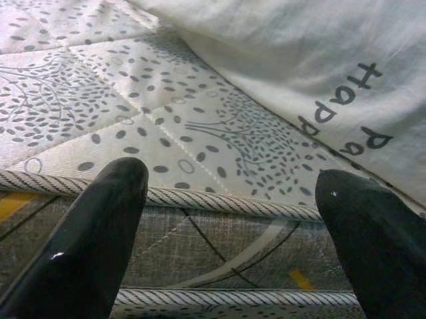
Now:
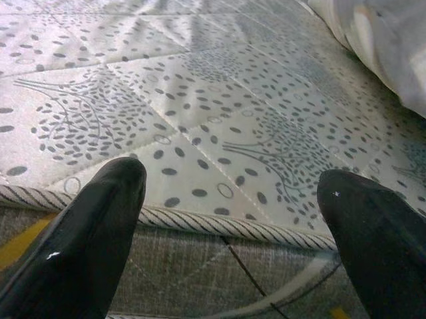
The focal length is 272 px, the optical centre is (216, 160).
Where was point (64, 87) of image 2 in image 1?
[23, 70]
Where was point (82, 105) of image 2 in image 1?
[43, 88]
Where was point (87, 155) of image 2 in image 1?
[48, 136]
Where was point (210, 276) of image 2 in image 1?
[172, 245]
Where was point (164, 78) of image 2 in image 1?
[128, 61]
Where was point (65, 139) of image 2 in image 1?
[25, 122]
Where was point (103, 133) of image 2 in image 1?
[64, 116]
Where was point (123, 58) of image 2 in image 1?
[86, 41]
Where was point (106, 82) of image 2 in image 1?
[68, 66]
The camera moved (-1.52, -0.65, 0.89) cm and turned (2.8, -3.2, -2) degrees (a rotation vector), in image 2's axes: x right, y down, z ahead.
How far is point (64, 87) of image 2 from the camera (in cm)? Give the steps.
Match in image 1: (23, 70)
Lens distortion: small
With the camera's turn undone = (23, 70) rotated by (-2.8, 3.2, 2) degrees = (50, 81)
Shift in x = 50 - 64 = -14 px
Pixels from centre = 50 - 216 = -166 px
Depth = (focal length * move right - pixels from centre * move ahead) / shift = (272 * (-1.52) - (-166) * 0.89) / (-14) = (-413.44 - (-147.74)) / (-14) = -265.7 / (-14) = 19.0 cm
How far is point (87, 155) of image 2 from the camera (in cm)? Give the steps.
Match in image 1: (48, 136)
Lens distortion: small
With the camera's turn undone = (48, 136) rotated by (-2.8, 3.2, 2) degrees = (70, 145)
Shift in x = 70 - 87 = -17 px
Pixels from centre = 70 - 216 = -146 px
Depth = (focal length * move right - pixels from centre * move ahead) / shift = (272 * (-1.52) - (-146) * 0.89) / (-17) = (-413.44 - (-129.94)) / (-17) = -283.5 / (-17) = 16.7 cm
